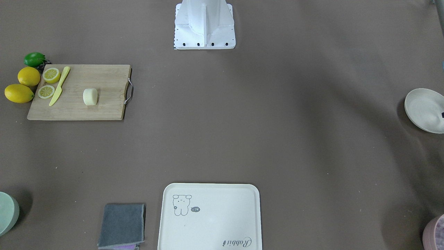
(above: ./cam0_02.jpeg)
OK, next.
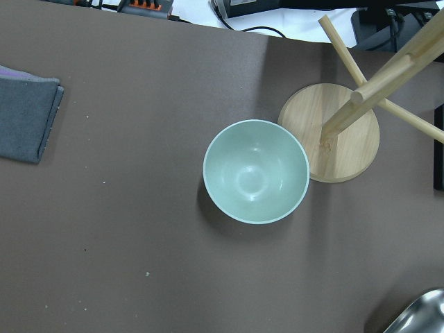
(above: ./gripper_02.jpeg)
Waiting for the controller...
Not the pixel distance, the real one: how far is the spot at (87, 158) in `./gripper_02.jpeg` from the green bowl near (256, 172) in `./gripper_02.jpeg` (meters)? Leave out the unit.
0.240
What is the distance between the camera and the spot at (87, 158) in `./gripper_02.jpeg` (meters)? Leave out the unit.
0.456
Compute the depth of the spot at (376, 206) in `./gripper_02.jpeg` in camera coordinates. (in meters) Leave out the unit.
0.458
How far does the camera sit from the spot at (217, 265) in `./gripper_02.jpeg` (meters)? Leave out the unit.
0.431
